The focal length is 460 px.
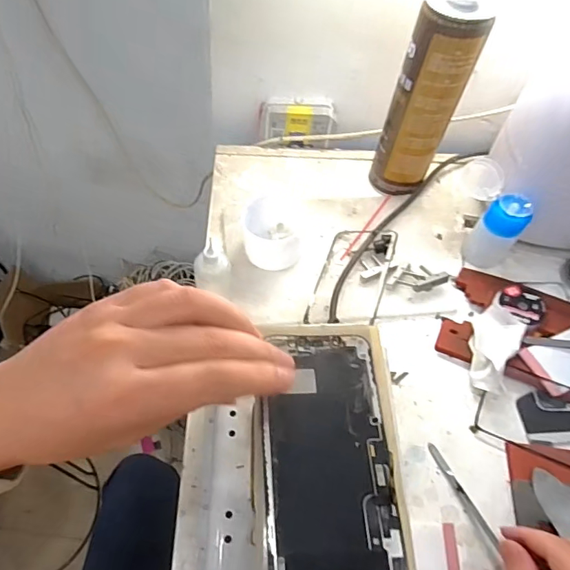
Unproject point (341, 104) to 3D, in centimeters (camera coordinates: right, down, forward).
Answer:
(6.6, -21.8, 60.8)

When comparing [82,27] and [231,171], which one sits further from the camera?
[82,27]

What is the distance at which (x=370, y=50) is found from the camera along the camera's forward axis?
561mm

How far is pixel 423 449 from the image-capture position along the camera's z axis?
40.7 cm

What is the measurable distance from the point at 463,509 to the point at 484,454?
0.180 ft

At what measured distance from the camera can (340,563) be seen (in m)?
0.21

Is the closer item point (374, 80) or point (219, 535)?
point (219, 535)

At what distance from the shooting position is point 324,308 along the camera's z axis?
469mm

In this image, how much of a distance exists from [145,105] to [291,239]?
18.78 inches

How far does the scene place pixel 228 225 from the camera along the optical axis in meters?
0.53

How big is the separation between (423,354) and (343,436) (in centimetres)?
23.9

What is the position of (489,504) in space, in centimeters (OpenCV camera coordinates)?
(17.2, 18.8, 38.2)

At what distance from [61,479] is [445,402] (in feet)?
3.14

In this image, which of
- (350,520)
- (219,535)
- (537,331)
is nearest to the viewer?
(350,520)

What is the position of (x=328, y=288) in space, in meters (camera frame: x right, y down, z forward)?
(0.044, 0.007, 0.493)

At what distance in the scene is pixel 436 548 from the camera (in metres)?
0.36

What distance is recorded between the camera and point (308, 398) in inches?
10.50

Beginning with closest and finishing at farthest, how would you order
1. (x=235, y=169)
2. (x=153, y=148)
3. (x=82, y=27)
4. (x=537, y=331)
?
(x=537, y=331), (x=235, y=169), (x=82, y=27), (x=153, y=148)

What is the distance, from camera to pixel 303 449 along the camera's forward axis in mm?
249

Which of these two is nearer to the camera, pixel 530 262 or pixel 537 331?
pixel 537 331

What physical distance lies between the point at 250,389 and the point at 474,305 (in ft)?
1.18

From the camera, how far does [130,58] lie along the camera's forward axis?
74.5cm

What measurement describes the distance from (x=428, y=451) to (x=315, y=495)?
0.690 ft
